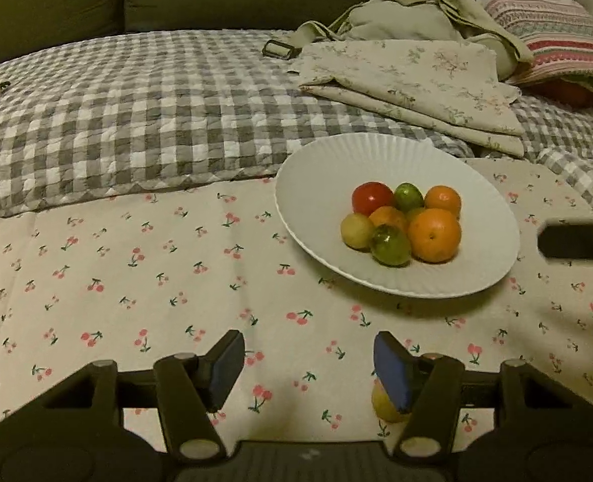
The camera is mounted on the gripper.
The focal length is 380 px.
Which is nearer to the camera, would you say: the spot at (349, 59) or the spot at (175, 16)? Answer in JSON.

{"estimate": "spot at (349, 59)"}

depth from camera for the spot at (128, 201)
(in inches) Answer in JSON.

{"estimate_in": 12.9}

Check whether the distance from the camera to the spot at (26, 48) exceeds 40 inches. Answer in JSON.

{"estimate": false}

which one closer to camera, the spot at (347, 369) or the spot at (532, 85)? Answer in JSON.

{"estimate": "spot at (347, 369)"}

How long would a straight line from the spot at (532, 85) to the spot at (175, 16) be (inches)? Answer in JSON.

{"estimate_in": 28.2}

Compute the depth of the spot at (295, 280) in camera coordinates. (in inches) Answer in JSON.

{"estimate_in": 11.0}

